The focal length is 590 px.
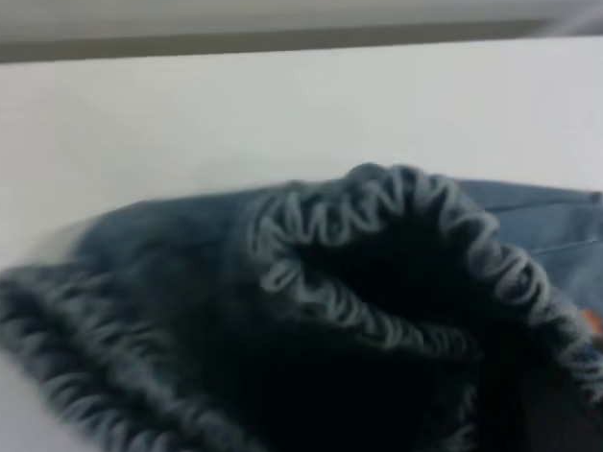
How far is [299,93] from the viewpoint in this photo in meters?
0.295

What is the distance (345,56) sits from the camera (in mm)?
320

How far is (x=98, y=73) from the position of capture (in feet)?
0.814

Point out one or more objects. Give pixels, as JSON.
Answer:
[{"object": "waistband", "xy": [407, 255]}]

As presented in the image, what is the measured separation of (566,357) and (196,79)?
0.212 m

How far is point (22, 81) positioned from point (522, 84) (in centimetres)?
29.8

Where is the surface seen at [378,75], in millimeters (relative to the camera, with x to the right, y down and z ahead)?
(43, -83, 326)

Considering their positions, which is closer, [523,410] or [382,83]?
[523,410]

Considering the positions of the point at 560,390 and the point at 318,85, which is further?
the point at 318,85

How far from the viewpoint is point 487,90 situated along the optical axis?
367mm

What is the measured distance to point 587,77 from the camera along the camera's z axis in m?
0.429

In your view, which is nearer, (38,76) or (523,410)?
(523,410)

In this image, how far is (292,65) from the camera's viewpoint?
299 millimetres

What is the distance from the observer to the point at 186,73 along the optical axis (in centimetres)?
26.8

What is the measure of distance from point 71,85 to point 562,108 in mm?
313

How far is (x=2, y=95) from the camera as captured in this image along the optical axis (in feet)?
0.747

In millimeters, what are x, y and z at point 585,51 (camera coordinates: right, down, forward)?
(210, -129, 439)

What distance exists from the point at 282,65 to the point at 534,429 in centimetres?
24.4
